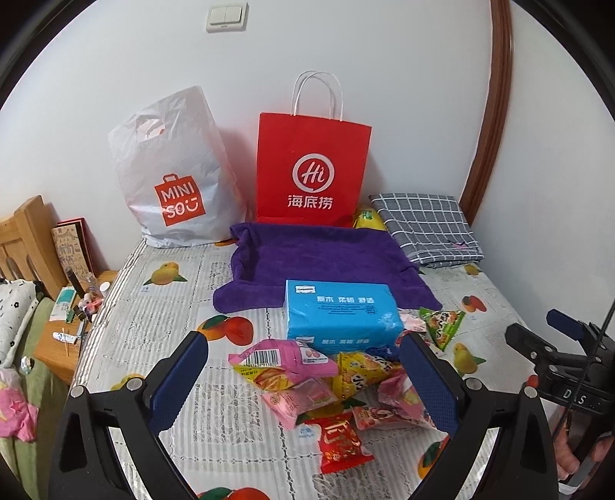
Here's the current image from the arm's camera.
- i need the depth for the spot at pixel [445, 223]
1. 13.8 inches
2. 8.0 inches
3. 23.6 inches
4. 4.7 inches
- 3
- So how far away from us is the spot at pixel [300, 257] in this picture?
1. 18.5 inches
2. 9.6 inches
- 1
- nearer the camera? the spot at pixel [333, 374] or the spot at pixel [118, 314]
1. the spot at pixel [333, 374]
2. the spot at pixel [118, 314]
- 1
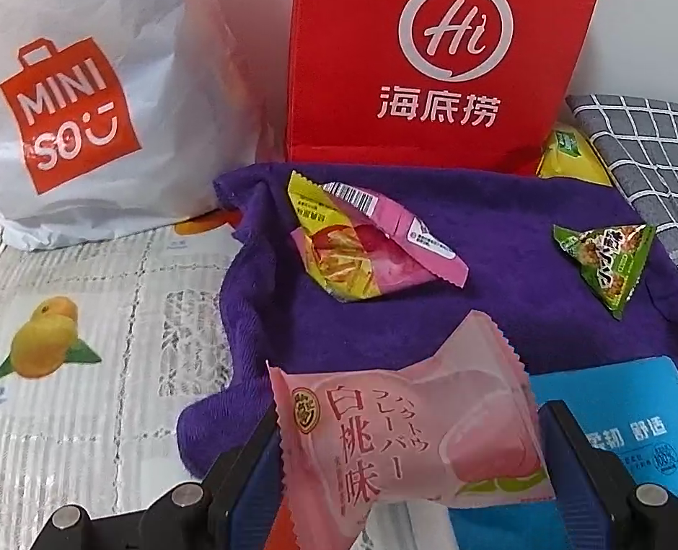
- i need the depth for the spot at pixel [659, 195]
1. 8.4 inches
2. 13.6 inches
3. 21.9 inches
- 2
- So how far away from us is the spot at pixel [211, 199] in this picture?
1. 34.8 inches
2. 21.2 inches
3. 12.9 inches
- 3
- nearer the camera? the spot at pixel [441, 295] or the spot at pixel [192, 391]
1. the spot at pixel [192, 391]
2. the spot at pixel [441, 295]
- 1
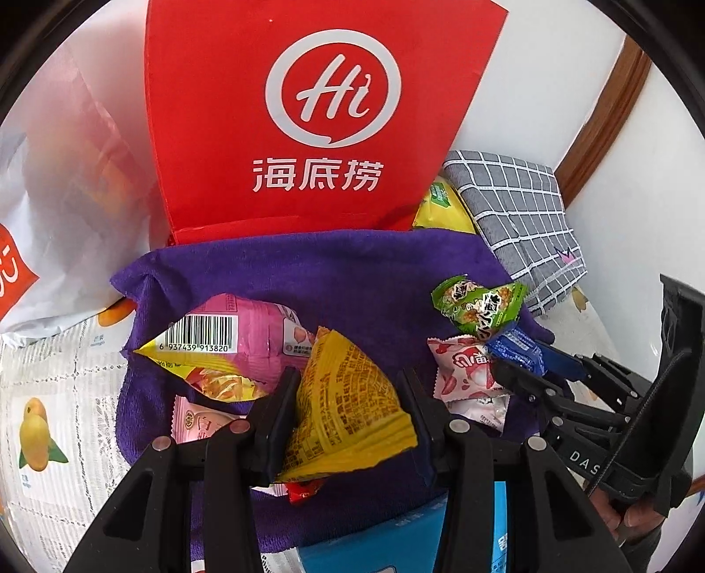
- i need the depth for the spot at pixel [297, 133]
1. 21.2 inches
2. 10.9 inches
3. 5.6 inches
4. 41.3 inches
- 3
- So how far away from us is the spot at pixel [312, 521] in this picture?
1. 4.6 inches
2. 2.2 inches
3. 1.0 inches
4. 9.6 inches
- 1
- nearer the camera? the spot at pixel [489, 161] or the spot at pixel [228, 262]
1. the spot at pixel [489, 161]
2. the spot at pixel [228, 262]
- 2
